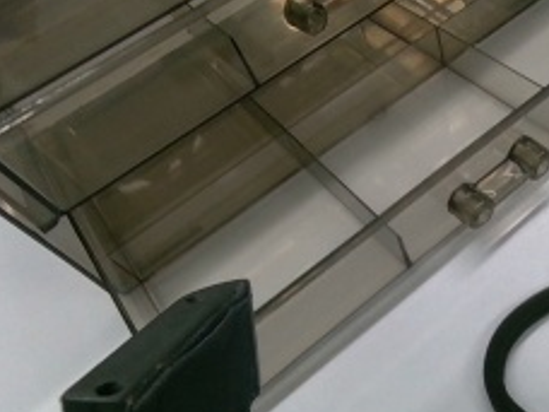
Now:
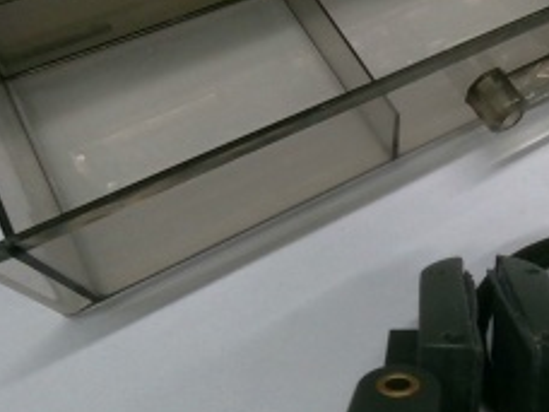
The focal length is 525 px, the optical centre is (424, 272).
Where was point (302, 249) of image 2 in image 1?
[355, 349]
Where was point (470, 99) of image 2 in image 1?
[451, 210]
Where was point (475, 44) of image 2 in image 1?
[439, 174]
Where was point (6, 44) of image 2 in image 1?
[140, 258]
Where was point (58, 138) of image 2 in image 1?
hidden
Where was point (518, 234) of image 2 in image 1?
[515, 299]
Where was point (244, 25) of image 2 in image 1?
[288, 198]
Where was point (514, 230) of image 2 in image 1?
[510, 296]
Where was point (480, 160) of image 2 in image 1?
[476, 249]
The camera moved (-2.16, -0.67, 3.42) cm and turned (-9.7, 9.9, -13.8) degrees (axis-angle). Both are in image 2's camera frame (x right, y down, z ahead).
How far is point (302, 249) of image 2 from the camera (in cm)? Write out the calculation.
In image 1: (355, 349)
Lens distortion: small
Without the rotation = (355, 349) rotated by (9.7, -9.9, 13.8) degrees = (255, 231)
Shift in x = 255 - 302 = -47 px
Pixels from centre = 255 - 424 = -169 px
Depth = (focal length * move right - pixels from centre * move ahead) / shift = (525 * (-2.16) - (-169) * 3.42) / (-47) = (-1134 - (-577.98)) / (-47) = -556.02 / (-47) = 11.8 cm
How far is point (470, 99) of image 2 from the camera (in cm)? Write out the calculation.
In image 1: (451, 210)
Lens distortion: small
Without the rotation = (451, 210) rotated by (9.7, -9.9, 13.8) degrees = (386, 115)
Shift in x = 386 - 470 = -84 px
Pixels from centre = 386 - 424 = -38 px
Depth = (focal length * move right - pixels from centre * move ahead) / shift = (525 * (-2.16) - (-38) * 3.42) / (-84) = (-1134 - (-129.96)) / (-84) = -1004.04 / (-84) = 12.0 cm
